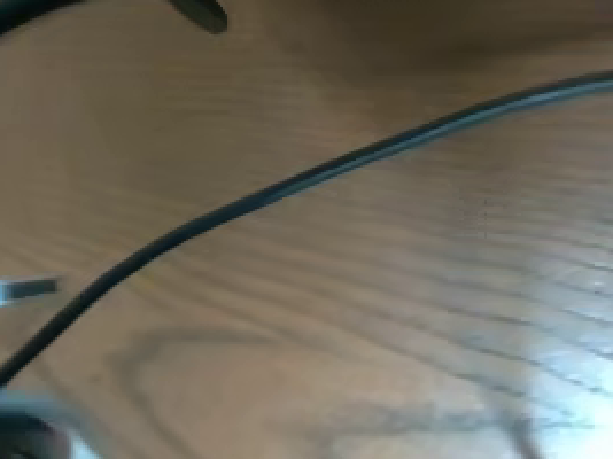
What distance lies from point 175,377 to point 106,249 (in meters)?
0.068

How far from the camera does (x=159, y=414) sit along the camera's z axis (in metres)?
0.329

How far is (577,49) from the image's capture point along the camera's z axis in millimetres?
205

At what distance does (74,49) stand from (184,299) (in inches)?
4.90

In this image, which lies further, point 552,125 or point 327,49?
point 327,49

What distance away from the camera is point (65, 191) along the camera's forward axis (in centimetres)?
35.2

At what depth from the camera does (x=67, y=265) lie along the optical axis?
1.173 feet

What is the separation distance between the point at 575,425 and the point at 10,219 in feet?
0.964

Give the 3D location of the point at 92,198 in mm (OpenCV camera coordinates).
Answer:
(-98, -14, 340)

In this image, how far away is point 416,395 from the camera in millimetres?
247

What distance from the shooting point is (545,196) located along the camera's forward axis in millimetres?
214

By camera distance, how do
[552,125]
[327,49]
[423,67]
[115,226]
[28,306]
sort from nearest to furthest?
[552,125]
[423,67]
[327,49]
[115,226]
[28,306]

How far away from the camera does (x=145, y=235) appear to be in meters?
0.321

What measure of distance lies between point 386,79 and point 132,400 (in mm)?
193

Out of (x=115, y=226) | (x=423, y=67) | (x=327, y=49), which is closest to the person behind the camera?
(x=423, y=67)

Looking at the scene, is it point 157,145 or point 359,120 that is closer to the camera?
point 359,120

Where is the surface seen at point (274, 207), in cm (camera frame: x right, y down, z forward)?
(-1.2, -0.8, 27.6)

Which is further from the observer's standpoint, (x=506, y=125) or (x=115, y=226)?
(x=115, y=226)

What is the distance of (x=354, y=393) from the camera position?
26.2cm

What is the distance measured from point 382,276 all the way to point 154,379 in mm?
132

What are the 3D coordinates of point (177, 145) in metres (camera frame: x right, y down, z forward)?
(-0.052, -0.033, 0.302)

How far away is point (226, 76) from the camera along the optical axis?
0.928 feet

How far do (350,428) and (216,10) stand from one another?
16.1 centimetres
